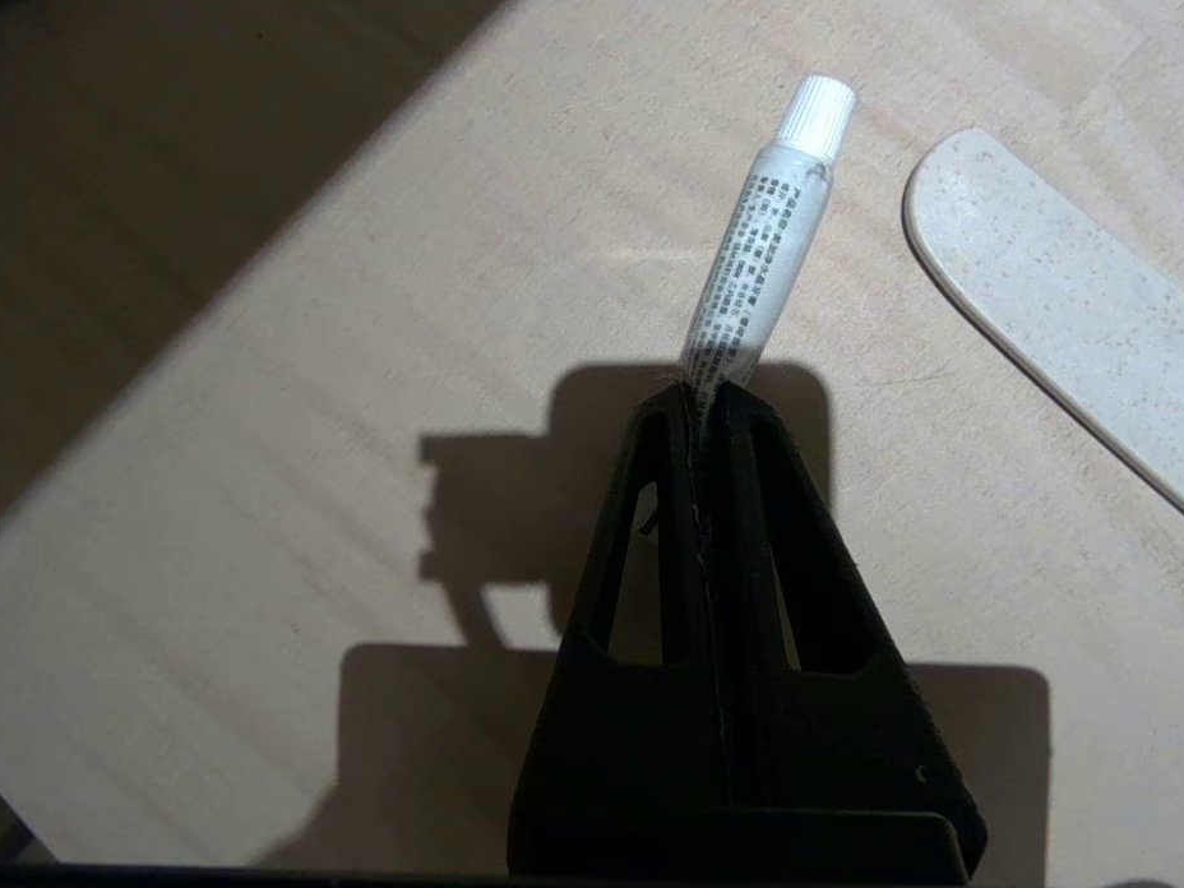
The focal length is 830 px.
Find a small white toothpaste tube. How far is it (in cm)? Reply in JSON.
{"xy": [762, 244], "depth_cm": 12.0}
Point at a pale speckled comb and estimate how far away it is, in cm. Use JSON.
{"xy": [1164, 378], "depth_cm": 12.2}
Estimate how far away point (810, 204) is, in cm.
12.1
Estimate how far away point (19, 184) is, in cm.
13.4
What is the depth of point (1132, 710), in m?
0.123
